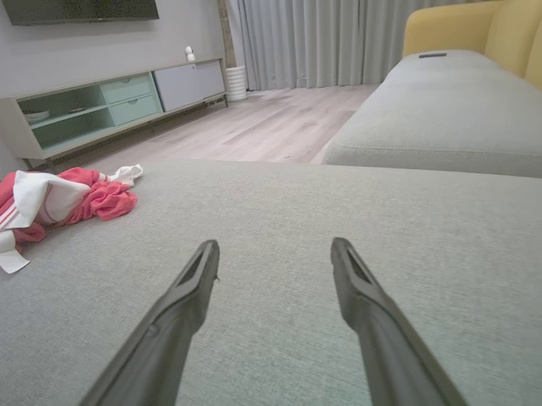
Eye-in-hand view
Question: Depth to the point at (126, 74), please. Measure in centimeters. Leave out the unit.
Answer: 211.5

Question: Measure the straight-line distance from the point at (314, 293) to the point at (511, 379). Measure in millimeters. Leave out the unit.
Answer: 122

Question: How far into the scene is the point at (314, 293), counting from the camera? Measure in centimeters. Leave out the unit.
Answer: 20.6

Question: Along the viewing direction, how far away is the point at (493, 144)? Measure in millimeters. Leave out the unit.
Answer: 525

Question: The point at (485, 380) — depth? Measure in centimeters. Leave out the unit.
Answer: 14.0

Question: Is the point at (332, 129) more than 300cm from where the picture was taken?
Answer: no

